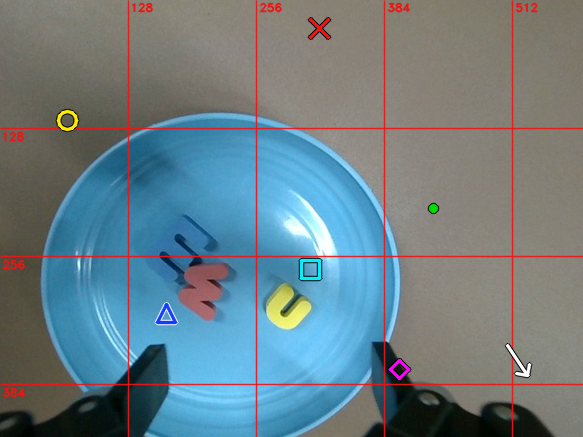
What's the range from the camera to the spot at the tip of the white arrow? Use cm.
Roughly 24.7 centimetres
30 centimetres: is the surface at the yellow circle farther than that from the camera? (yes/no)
No
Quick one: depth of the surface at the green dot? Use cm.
Roughly 22.2 centimetres
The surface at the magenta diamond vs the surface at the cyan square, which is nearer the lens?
The surface at the magenta diamond
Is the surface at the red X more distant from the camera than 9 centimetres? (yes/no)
Yes
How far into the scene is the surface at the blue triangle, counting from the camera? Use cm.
Roughly 21.2 centimetres
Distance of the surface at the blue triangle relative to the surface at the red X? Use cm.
Roughly 19.0 centimetres
